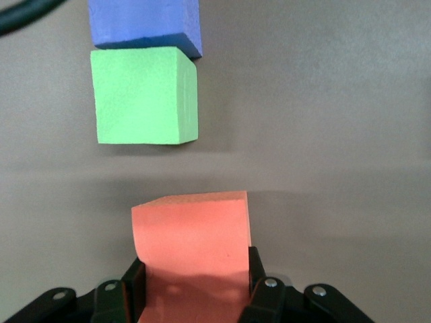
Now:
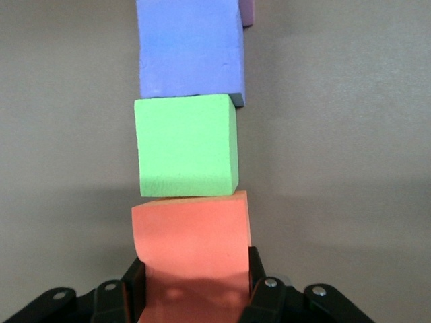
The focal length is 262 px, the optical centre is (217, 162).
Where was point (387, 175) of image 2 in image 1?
[325, 102]
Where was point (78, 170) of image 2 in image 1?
[38, 110]
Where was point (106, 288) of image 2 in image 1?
on the gripper
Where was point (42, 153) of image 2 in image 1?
[2, 95]
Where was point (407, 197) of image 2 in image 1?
[344, 123]
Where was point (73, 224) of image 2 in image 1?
[37, 163]
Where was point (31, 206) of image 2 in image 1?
out of view
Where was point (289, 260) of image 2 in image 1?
[237, 188]
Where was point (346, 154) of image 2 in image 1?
[286, 83]
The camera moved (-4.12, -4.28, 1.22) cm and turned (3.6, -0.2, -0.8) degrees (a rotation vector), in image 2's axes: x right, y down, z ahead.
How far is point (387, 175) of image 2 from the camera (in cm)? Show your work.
In image 1: (325, 102)
Lens distortion: small
With the camera's turn undone = (325, 102) rotated by (-3.6, 0.2, 0.8) degrees = (325, 121)
Shift in x = 325 - 387 = -62 px
Pixels from centre = 325 - 217 = 108 px
Depth = (focal length * move right - pixels from centre * move ahead) / shift = (262 * (-4.12) - 108 * 1.22) / (-62) = (-1079.44 - 131.76) / (-62) = -1211.2 / (-62) = 19.5 cm
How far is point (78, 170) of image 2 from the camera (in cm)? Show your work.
In image 1: (38, 110)
Lens distortion: small
With the camera's turn undone = (38, 110) rotated by (-3.6, 0.2, 0.8) degrees = (42, 125)
Shift in y = 125 - 170 = -45 px
Pixels from centre = 125 - 162 = -37 px
Depth = (focal length * move down - pixels from centre * move ahead) / shift = (262 * (-4.28) - (-37) * 1.22) / (-45) = (-1121.36 - (-45.14)) / (-45) = -1076.22 / (-45) = 23.9 cm
